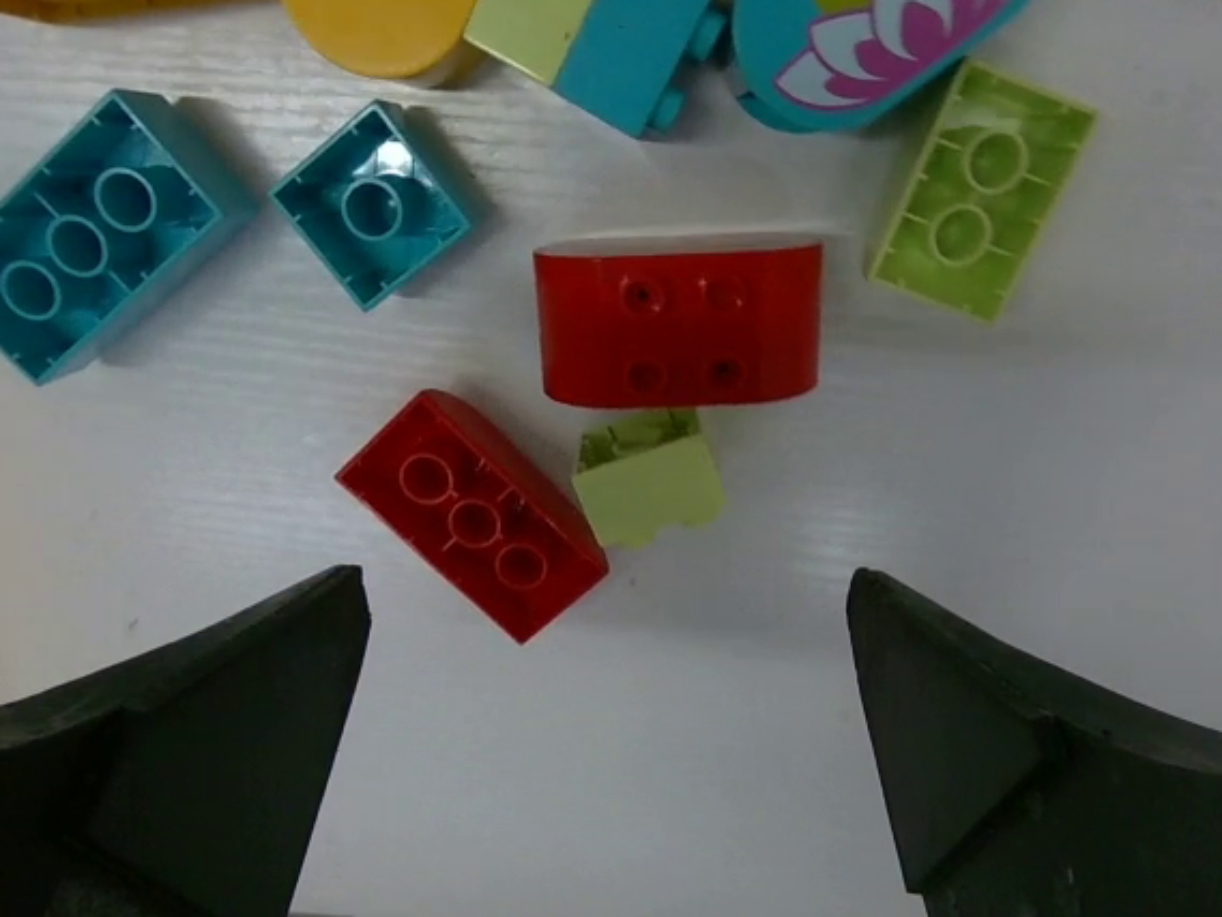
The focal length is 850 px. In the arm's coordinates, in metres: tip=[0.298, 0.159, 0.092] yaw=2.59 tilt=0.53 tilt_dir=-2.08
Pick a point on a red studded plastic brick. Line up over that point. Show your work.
Red studded plastic brick: pixel (439, 475)
Where the gripper would land: (618, 496)
Offset right in the picture ≈ -0.045 m
Offset up in the picture ≈ 0.001 m
Picture right, in the arm's axes = (cos(yaw), sin(yaw)) = (cos(2.59), sin(2.59)) = (-0.852, 0.524)
Picture up, in the arm's axes = (-sin(yaw), cos(yaw)) = (-0.524, -0.852)
Move = offset right · picture right + offset up · picture up = -0.045 · (-0.852, 0.524) + 0.001 · (-0.524, -0.852) = (0.038, -0.024) m
New position = tip + move = (0.298, 0.159) + (0.038, -0.024) = (0.336, 0.135) m
Length of the move = √(0.038² + (-0.024)²) = 0.045 m
Lined up before the move (within 0.02 m)? 0.045 ≥ 0.02, so no
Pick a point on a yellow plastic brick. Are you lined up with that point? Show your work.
Yellow plastic brick: pixel (529, 13)
Where the gripper would land: (618, 496)
Offset right in the picture ≈ -0.016 m
Offset up in the picture ≈ 0.098 m
Picture right, in the arm's axes = (cos(yaw), sin(yaw)) = (cos(2.59), sin(2.59)) = (-0.852, 0.524)
Picture up, in the arm's axes = (-sin(yaw), cos(yaw)) = (-0.524, -0.852)
Move = offset right · picture right + offset up · picture up = -0.016 · (-0.852, 0.524) + 0.098 · (-0.524, -0.852) = (-0.038, -0.092) m
New position = tip + move = (0.298, 0.159) + (-0.038, -0.092) = (0.260, 0.067) m
Length of the move = √((-0.038)² + (-0.092)²) = 0.100 m
Lined up (within 0.02 m)? 0.100 ≥ 0.02, so no
